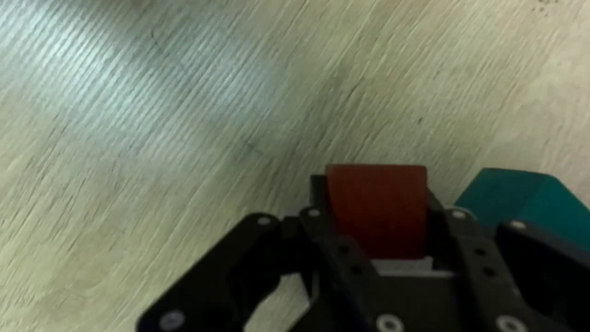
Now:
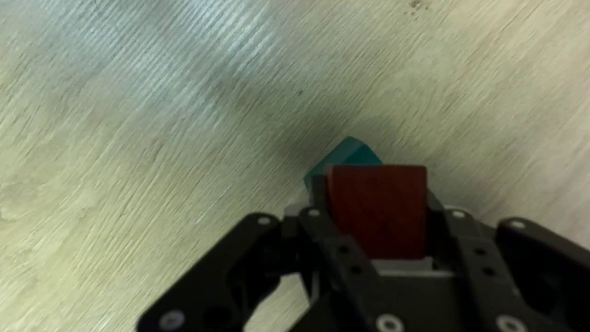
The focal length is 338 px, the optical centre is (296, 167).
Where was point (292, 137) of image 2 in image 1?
hidden
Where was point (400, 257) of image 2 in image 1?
on the gripper
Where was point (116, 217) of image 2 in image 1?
hidden
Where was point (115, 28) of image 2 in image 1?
[180, 66]
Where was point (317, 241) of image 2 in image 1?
on the gripper
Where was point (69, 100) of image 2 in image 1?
[125, 167]
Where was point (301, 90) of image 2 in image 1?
[421, 117]
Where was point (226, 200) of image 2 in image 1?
hidden
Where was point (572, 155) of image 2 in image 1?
out of view
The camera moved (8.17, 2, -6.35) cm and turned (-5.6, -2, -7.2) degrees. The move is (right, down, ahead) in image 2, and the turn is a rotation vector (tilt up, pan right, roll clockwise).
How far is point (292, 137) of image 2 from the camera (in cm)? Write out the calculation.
Match in image 1: hidden, so can't triangulate
Depth by eye ≈ 26.4 cm
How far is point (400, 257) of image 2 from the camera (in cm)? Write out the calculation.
Match in image 1: it moves with the camera, so can't triangulate
Depth by eye ≈ 13.7 cm
